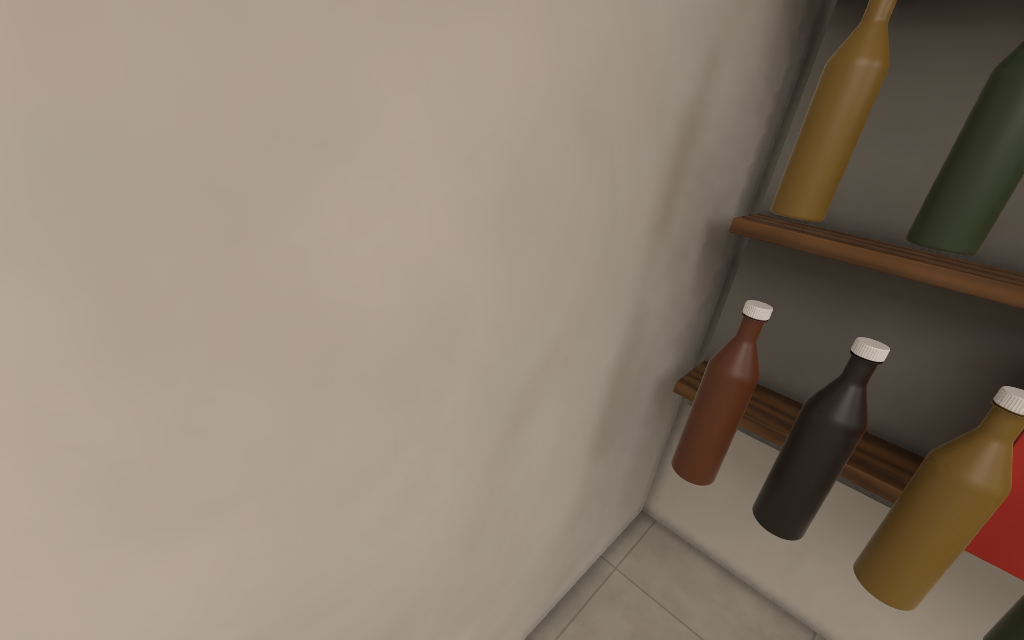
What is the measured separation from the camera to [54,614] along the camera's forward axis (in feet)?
0.896

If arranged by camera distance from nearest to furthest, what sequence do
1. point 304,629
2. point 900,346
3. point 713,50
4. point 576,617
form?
point 304,629 < point 713,50 < point 900,346 < point 576,617

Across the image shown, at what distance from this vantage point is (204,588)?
34.5cm

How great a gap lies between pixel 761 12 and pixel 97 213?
0.853m

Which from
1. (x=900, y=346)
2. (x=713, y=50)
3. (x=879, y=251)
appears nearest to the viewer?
(x=713, y=50)

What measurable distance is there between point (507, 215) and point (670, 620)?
116.6cm

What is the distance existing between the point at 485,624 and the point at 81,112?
2.963ft

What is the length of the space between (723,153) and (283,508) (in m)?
0.832

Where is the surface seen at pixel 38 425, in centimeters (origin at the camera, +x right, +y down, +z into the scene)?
(-24.9, 5.6, 23.3)

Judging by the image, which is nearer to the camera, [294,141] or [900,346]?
[294,141]

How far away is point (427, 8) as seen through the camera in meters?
0.299

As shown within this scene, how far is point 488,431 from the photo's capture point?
0.562 meters

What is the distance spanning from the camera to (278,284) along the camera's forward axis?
0.973 ft

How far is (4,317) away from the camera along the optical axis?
208 millimetres

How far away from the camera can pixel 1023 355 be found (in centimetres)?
70.1

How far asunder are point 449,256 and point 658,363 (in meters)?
0.700

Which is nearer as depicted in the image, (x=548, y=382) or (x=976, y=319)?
(x=548, y=382)

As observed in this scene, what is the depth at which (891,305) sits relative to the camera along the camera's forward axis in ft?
2.616

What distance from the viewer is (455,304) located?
42.9 cm

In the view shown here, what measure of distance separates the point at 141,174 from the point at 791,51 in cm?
103.5

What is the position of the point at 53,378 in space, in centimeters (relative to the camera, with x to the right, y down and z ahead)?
(-23.8, 3.0, 23.0)

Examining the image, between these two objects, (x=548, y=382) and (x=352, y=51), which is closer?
(x=352, y=51)

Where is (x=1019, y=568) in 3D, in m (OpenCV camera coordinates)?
(0.709, 0.347, 0.617)
